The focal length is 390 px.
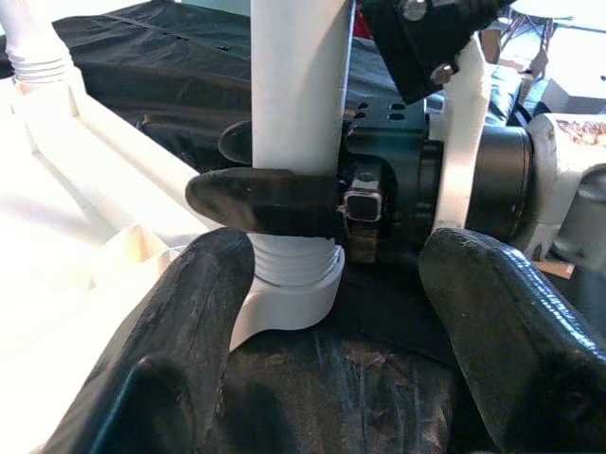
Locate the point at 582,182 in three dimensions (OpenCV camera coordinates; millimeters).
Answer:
(86, -13, 118)

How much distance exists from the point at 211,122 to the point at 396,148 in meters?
0.220

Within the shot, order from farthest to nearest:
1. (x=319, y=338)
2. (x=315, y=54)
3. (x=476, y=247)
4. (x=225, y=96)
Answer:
(x=225, y=96), (x=319, y=338), (x=315, y=54), (x=476, y=247)

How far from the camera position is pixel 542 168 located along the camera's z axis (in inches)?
4.82

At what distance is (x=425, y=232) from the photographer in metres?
0.130

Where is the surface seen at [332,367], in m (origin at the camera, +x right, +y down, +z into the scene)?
(0.010, 0.060, 0.161)

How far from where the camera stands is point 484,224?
0.131m

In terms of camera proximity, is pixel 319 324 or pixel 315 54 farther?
pixel 319 324

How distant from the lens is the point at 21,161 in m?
0.236

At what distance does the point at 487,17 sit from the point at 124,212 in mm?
175

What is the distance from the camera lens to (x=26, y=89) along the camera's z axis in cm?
28.0

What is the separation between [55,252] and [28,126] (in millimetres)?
129

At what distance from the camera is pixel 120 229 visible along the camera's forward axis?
19.1 cm

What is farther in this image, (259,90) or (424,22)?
(259,90)

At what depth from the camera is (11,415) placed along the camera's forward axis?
0.104m

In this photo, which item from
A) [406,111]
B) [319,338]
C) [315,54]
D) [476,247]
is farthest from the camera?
[319,338]

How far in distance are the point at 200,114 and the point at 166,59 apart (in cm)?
14.4

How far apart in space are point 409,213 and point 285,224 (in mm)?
41

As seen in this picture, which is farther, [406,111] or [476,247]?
[406,111]

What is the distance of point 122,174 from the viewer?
21.9 centimetres

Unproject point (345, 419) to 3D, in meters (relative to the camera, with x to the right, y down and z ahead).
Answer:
(0.014, 0.075, 0.145)

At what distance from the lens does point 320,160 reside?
127 mm

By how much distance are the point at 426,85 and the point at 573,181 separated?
0.185 ft
